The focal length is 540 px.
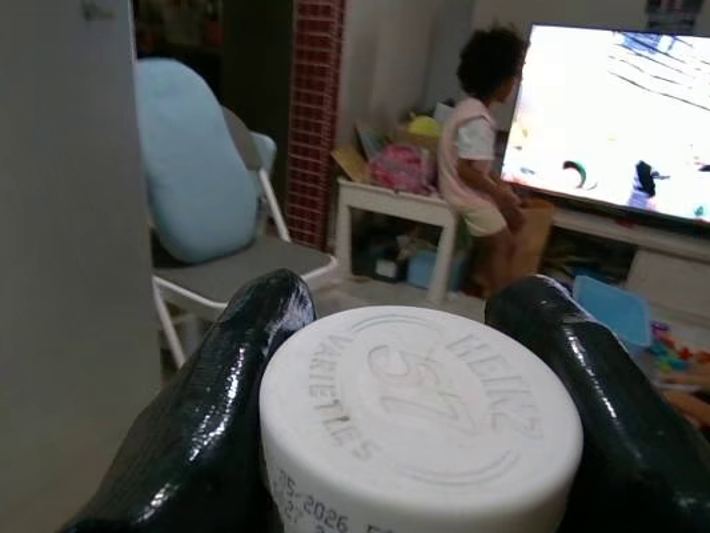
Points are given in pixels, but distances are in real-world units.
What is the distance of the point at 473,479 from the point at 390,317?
26mm

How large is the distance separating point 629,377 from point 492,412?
1.7cm

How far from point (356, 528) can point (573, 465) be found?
25 mm

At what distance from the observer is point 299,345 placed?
0.070 metres

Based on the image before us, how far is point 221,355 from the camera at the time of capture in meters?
0.068

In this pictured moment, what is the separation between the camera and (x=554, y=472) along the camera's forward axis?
58 mm

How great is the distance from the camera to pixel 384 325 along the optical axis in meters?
0.073

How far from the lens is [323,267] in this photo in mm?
1218

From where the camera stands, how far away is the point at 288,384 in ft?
0.208

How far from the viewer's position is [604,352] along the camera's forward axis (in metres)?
0.069

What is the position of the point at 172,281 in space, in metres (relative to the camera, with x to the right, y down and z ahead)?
(-0.371, 0.032, 1.096)

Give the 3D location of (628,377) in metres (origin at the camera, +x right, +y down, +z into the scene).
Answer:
(0.032, 0.013, 0.064)

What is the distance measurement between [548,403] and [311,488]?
29 mm

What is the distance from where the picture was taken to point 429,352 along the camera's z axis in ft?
0.225

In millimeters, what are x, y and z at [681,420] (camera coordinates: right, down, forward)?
(36, 17, 60)

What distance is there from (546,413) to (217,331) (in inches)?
1.71

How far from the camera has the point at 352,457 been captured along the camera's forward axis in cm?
5.6
